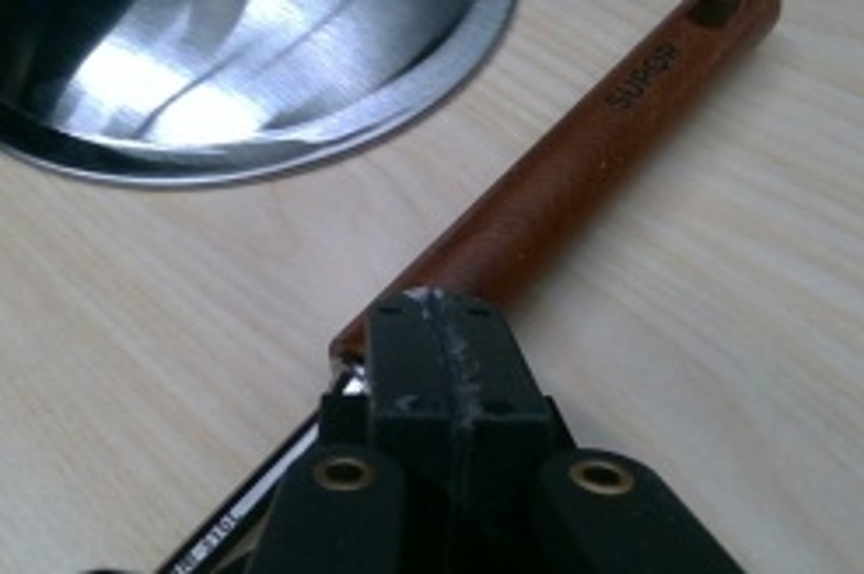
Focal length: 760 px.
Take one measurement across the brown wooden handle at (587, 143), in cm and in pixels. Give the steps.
True size ≈ 1.5 cm
Opposite edges: (564, 120), (623, 180)
Size in pixels = √((623 - 564)² + (180 - 120)²) = 84 px
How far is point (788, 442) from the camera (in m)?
0.12
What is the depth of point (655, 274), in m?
0.14
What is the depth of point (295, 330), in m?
0.13
